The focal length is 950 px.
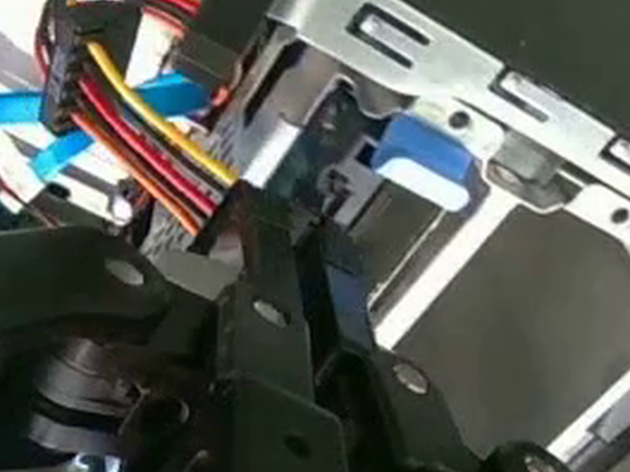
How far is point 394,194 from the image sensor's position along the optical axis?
17.4cm

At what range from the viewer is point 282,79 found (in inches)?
7.37

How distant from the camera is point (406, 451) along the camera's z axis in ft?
0.361

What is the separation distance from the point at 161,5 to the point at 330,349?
9.4 cm

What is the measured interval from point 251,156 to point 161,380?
7.9 centimetres

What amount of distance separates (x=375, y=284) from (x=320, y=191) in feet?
0.075

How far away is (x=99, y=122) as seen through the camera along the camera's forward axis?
0.517ft

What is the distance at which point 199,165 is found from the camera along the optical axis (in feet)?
0.523

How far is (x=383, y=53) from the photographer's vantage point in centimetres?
14.4

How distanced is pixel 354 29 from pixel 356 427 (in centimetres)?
5.8

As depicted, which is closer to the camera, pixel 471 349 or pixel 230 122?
pixel 230 122

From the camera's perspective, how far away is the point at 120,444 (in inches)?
4.14

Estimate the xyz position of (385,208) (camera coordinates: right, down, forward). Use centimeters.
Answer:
(1.2, -0.5, 17.5)

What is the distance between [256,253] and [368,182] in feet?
0.156

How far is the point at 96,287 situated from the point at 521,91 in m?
0.076

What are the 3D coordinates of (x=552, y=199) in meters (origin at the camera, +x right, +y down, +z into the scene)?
(0.041, -0.006, 0.173)

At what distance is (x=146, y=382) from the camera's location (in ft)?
0.350

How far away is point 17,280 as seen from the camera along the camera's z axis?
0.319 feet

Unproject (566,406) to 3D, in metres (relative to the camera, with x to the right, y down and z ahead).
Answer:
(0.051, 0.035, 0.198)
